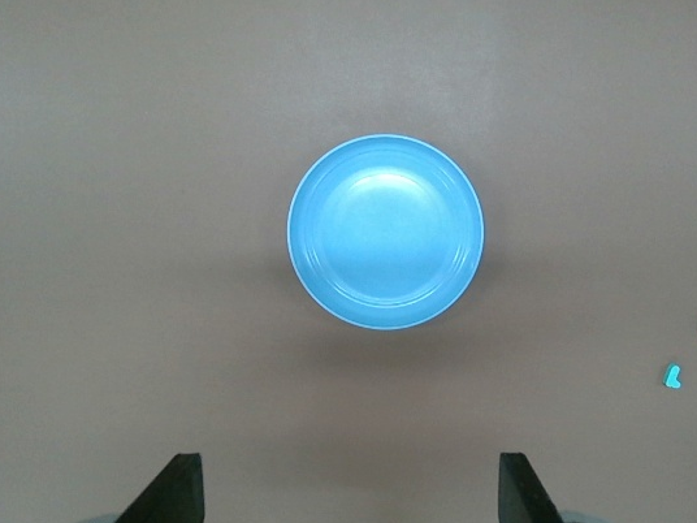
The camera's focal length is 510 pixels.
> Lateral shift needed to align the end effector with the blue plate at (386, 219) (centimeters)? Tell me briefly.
That's 1.3 centimetres to the right.
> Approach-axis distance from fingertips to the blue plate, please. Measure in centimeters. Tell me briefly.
Around 36.7 centimetres to go.
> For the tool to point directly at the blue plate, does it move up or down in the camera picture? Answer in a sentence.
It has to go up to point at the blue plate.
